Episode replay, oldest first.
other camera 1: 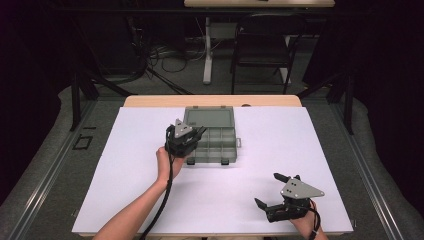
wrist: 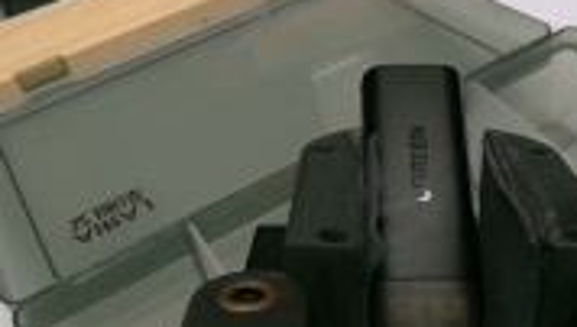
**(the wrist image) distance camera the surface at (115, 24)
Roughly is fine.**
approx. 375 millimetres

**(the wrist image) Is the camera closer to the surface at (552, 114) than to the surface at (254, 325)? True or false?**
false

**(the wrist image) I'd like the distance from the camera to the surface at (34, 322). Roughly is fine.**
approx. 183 millimetres

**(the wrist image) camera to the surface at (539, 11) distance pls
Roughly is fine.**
approx. 307 millimetres

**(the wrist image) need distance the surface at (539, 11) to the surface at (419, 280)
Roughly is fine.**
approx. 247 millimetres

